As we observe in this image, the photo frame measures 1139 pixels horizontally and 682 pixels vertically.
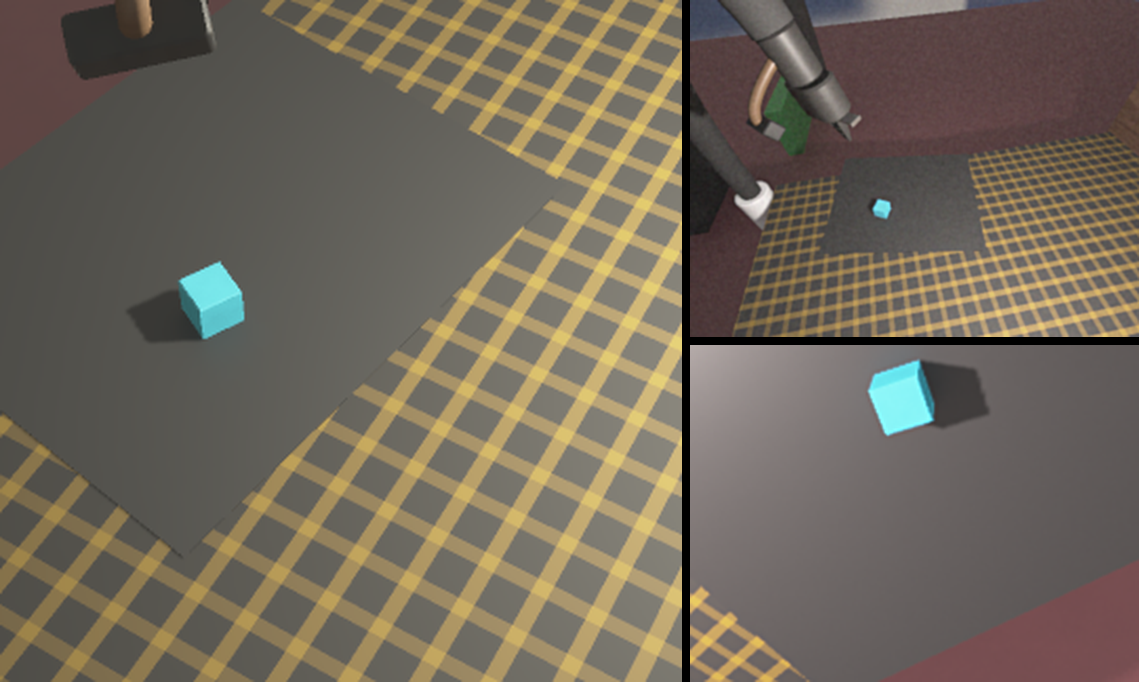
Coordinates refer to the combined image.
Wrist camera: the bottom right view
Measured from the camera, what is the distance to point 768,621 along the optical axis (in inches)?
19.26

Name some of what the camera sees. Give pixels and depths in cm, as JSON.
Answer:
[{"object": "block", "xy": [902, 397], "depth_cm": 33.5}]

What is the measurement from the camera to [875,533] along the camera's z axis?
1.412ft

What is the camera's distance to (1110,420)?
14.64 inches

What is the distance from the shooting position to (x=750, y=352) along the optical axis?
1.161ft
